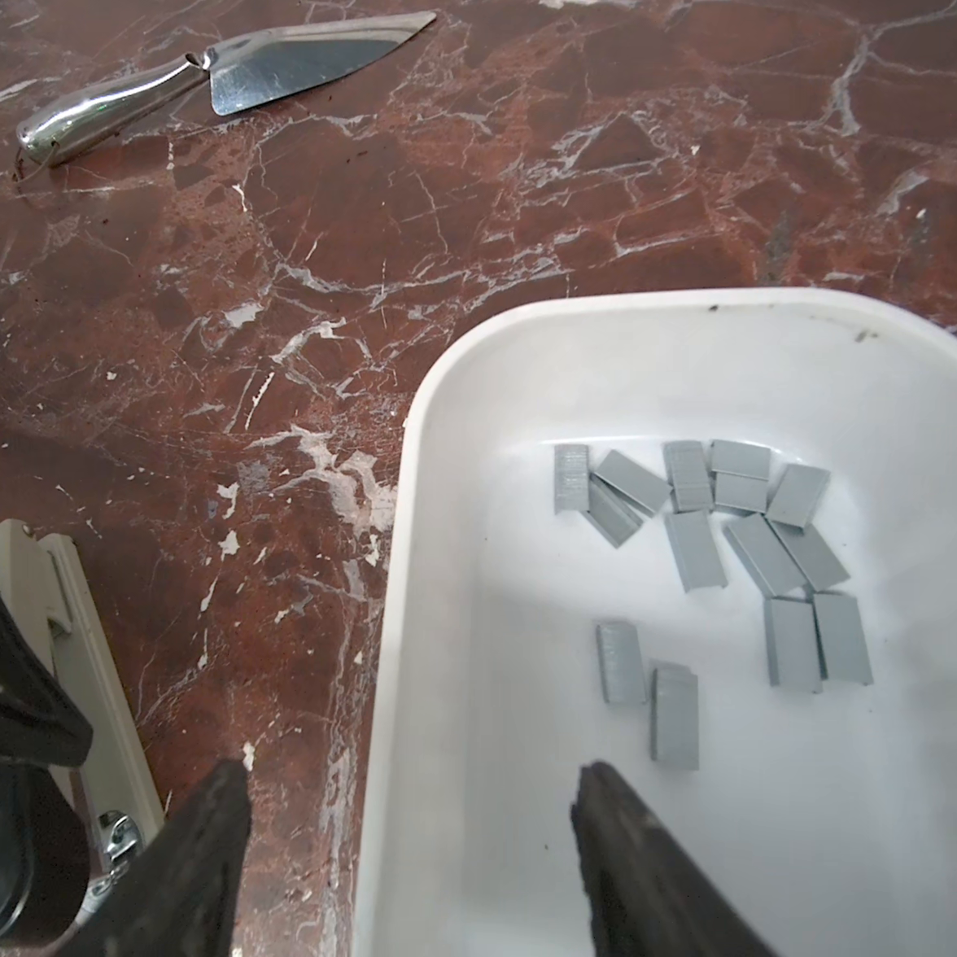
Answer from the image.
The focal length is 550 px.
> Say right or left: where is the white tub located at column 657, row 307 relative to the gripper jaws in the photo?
right
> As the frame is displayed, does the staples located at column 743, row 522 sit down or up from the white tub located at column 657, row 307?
down
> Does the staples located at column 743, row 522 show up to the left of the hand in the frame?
no
